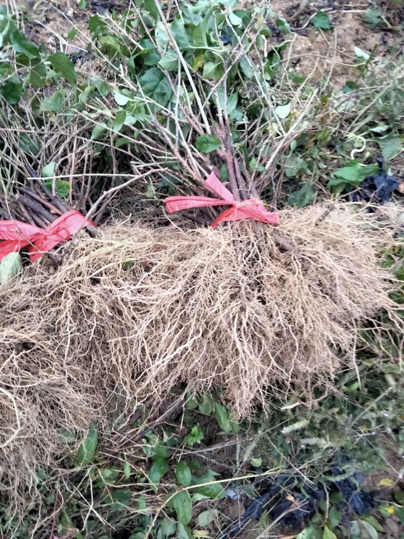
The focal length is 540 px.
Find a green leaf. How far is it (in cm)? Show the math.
Location: (352, 173)
Edge pixels: (328, 182), (378, 167)
Span in the image = √((378 − 328)² + (182 − 167)²) = 52 px
Real span ≈ 8.6 cm
Depth = focal length × real span ÷ span in the image = 540 × 8.6 ÷ 52 = 89.3 cm
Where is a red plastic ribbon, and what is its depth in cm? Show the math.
Location: (226, 199)
Edge pixels: (168, 197), (278, 215)
Span in the image = √((278 − 168)² + (215 − 197)²) = 111 px
Real span ≈ 15.8 cm
Depth = focal length × real span ÷ span in the image = 540 × 15.8 ÷ 111 = 76.9 cm
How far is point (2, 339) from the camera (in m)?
0.742
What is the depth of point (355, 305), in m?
0.737
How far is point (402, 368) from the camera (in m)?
0.781
